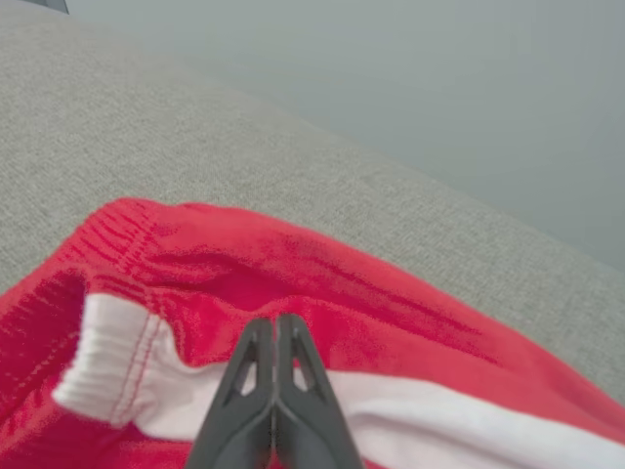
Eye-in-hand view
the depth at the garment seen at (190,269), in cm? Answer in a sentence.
Measured from the camera, the garment seen at (190,269) is 11.6 cm away.
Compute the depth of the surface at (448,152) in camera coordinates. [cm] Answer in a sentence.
The camera sees the surface at (448,152) at a depth of 46.5 cm.
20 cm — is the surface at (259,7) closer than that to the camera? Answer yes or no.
No
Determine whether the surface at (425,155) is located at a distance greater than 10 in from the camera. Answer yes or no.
Yes
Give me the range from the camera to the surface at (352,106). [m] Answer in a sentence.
Looking through the camera, the surface at (352,106) is about 0.500 m away.
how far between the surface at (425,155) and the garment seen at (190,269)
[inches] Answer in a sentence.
Measured point to point, the surface at (425,155) and the garment seen at (190,269) are 15.7 in apart.
